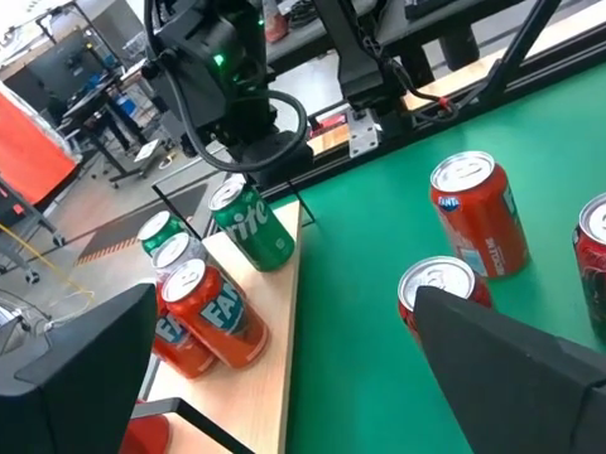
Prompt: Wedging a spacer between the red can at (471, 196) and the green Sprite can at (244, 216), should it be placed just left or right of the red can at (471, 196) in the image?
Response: left

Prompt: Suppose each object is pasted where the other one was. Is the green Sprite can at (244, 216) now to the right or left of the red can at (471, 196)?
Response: right

